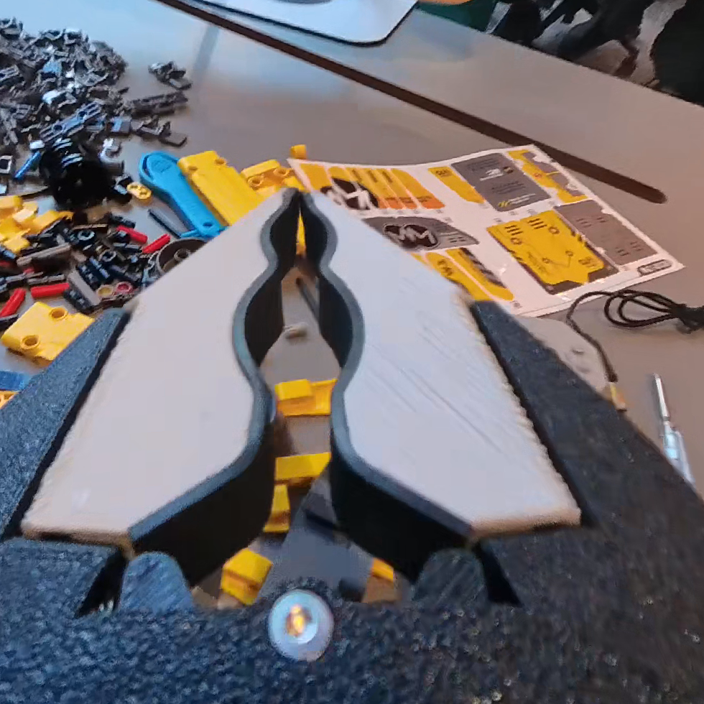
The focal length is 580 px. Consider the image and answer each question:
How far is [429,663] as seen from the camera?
0.06 meters

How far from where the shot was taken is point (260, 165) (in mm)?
299

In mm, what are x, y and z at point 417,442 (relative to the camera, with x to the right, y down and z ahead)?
(8, 10, 77)

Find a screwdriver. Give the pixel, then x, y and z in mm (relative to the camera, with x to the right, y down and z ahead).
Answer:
(668,424), at (127, 25, 256)

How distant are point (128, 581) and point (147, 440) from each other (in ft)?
0.06

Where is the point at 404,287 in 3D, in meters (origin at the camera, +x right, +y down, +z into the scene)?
(0.009, -0.012, 0.102)

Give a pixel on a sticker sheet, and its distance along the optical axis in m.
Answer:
(496,222), 0.332 m

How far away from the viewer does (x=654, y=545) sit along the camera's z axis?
0.07 metres

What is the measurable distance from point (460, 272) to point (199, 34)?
309mm

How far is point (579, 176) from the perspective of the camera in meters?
0.38

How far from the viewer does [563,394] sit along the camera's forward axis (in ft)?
0.28

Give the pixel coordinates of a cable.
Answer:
(682, 312)

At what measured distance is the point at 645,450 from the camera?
3.11 inches

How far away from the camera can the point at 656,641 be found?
6.2 centimetres

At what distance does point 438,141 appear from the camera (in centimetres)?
37.7
